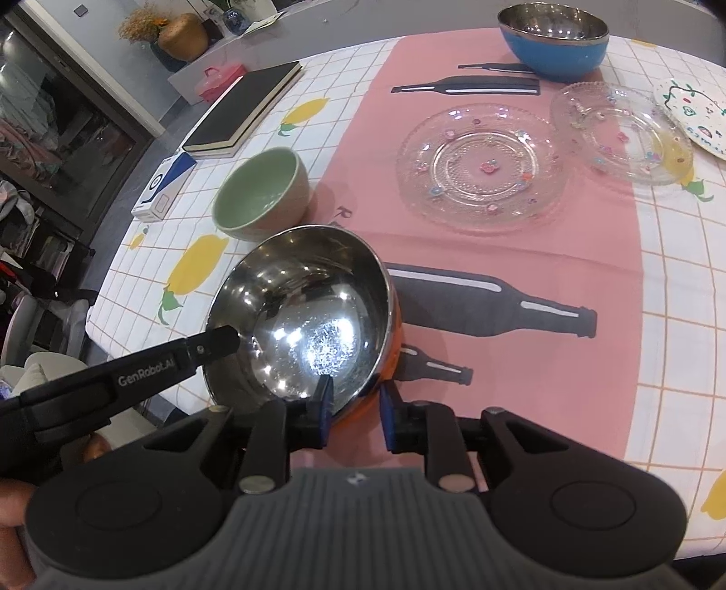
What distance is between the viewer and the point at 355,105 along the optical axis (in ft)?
1.197

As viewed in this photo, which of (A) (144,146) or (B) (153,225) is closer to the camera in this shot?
(B) (153,225)

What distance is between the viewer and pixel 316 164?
34.1 centimetres

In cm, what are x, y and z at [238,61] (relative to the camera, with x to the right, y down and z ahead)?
(-68.4, -140.3, 149.3)

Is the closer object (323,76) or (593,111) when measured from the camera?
(593,111)

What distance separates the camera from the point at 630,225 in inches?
7.35

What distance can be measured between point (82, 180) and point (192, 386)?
2.660m

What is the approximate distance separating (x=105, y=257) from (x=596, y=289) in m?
2.053

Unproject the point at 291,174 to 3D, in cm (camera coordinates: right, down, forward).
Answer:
(-6.2, -12.3, 29.7)

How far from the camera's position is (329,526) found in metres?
0.046

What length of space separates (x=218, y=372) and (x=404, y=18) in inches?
61.73

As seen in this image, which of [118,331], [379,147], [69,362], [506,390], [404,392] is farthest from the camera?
[69,362]

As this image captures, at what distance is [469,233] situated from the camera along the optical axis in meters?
0.238

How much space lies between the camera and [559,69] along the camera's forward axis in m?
0.237

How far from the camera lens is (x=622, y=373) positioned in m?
0.159

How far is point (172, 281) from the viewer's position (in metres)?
0.368

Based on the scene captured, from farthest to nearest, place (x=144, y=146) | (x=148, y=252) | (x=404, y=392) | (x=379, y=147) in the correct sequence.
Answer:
(x=144, y=146) > (x=148, y=252) > (x=379, y=147) > (x=404, y=392)

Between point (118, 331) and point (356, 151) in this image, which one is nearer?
point (356, 151)

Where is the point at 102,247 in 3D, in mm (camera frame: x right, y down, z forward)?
(-1512, -348, 1583)

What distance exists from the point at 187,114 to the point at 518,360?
8.288 feet

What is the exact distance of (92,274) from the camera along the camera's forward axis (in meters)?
1.515

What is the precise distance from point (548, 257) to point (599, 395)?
0.100m

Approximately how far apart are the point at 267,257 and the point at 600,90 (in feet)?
1.235
